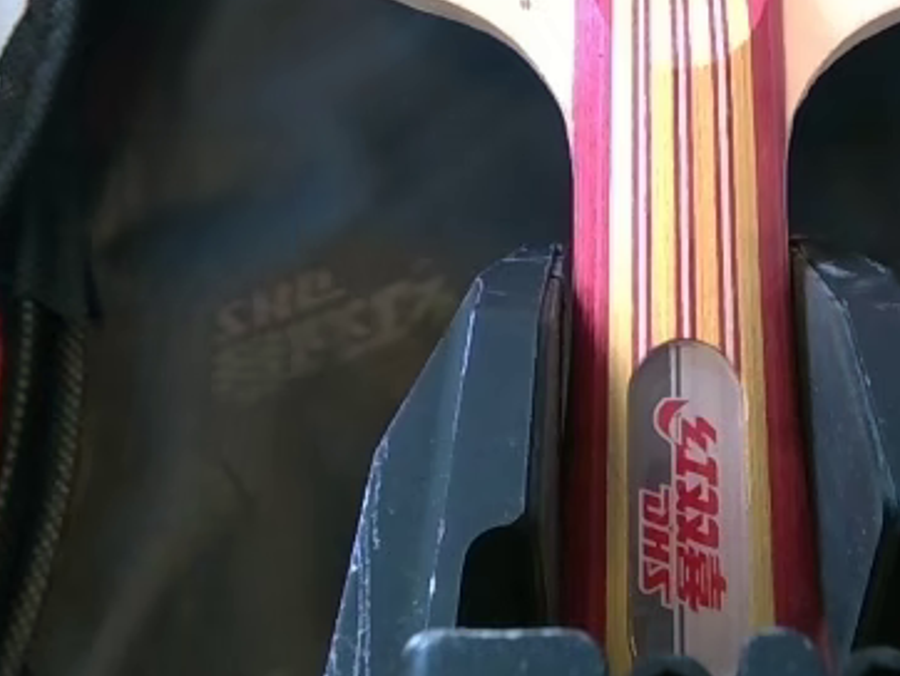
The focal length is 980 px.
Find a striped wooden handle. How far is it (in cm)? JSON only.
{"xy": [689, 540], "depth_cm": 9.7}
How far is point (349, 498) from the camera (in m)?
0.137
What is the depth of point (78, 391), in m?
0.147
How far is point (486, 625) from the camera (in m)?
0.073
